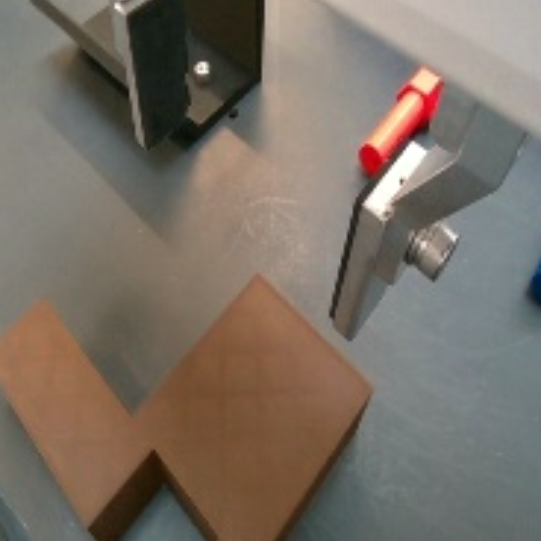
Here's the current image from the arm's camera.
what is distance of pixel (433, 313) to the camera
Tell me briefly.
230 millimetres from the camera.
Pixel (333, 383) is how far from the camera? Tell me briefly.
176 millimetres or so.
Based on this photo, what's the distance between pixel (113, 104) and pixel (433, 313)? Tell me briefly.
212 millimetres or so.
